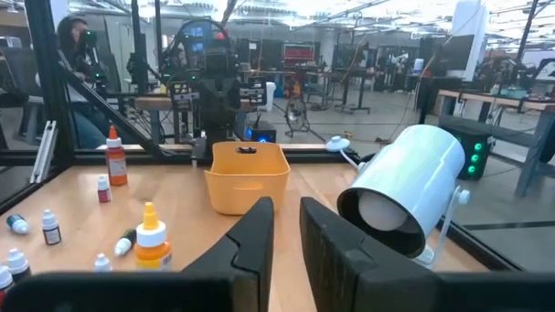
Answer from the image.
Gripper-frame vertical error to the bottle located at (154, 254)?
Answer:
Down by 12.0 centimetres.
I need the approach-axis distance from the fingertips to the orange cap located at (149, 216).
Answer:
About 14.5 centimetres.
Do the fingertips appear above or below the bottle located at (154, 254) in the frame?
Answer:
Above.
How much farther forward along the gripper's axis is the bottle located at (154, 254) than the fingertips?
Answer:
About 13.1 centimetres.
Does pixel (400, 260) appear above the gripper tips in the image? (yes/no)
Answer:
No.
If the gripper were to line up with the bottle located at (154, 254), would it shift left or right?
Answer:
Left.
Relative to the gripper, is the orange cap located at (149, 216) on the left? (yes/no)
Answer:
Yes.
